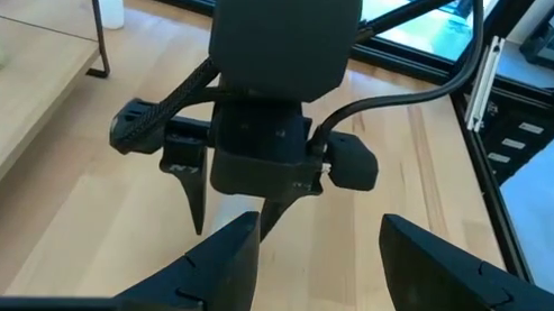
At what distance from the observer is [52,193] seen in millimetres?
338

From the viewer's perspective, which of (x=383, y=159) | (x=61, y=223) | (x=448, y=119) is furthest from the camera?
(x=448, y=119)

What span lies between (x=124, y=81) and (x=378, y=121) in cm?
35.0

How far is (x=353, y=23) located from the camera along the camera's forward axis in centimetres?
15.1

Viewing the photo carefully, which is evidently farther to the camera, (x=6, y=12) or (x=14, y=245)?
(x=6, y=12)

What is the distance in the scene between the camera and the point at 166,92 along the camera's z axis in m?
0.47

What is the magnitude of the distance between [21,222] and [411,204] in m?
0.40

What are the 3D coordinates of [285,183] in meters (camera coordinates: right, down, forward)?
(0.005, 0.016, 0.204)

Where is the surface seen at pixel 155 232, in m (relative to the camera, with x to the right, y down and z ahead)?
(-0.111, 0.072, 0.335)

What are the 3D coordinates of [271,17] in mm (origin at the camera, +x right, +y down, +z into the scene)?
(-2, -56, 149)

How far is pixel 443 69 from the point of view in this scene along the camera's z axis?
659 millimetres

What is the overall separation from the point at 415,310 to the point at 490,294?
0.087ft

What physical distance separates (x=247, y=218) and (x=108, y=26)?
52.2 cm

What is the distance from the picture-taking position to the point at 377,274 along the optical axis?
359 mm

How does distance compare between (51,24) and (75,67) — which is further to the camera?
(51,24)

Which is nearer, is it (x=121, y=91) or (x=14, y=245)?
(x=14, y=245)

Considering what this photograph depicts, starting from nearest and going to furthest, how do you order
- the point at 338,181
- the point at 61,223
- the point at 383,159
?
the point at 338,181 → the point at 61,223 → the point at 383,159

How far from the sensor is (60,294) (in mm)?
283

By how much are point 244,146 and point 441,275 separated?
14.0 centimetres

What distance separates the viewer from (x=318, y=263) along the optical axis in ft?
1.16

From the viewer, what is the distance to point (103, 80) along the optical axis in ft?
1.49

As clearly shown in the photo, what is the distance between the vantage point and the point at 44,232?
0.31 m

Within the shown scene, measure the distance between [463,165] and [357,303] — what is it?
0.960ft
